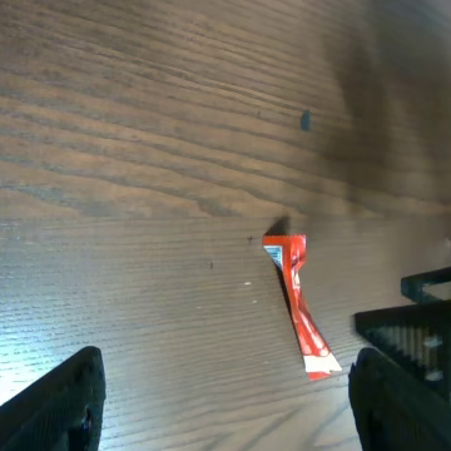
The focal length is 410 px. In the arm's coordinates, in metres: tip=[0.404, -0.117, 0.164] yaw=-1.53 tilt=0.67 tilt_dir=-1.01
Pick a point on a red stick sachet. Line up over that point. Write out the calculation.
Red stick sachet: at (285, 246)
Going straight down, the gripper lands at: (53, 247)
Error right in the picture ≈ 0.172 m
Error up in the picture ≈ -0.015 m
Picture right, in the arm's axes = (cos(yaw), sin(yaw)) = (cos(-1.53), sin(-1.53)) = (0.041, -0.999)
Picture up, in the arm's axes = (-sin(yaw), cos(yaw)) = (0.999, 0.041)
Move = error right · picture right + error up · picture up = 0.172 · (0.041, -0.999) + (-0.015) · (0.999, 0.041) = (-0.008, -0.172) m
New position = tip + move = (0.404, -0.117) + (-0.008, -0.172) = (0.396, -0.289) m
Distance to move = √((-0.008)² + (-0.172)²) = 0.172 m
Lined up to begin with (within 0.02 m)? 0.172 ≥ 0.02, so no
